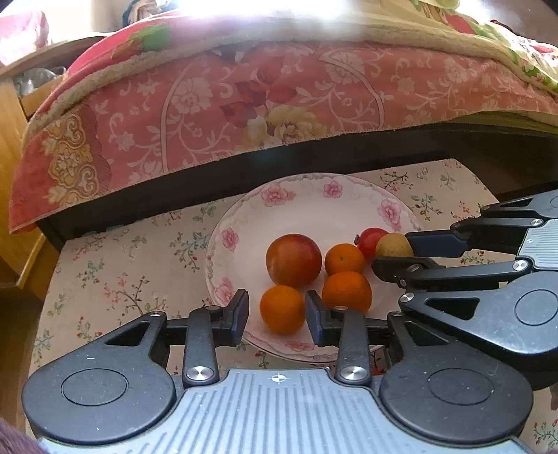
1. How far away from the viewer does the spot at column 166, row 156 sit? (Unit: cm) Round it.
25
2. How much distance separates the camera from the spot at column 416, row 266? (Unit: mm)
128
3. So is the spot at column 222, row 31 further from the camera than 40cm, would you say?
Nope.
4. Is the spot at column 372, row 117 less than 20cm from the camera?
Nope.
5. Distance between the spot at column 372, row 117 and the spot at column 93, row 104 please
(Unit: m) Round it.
0.32
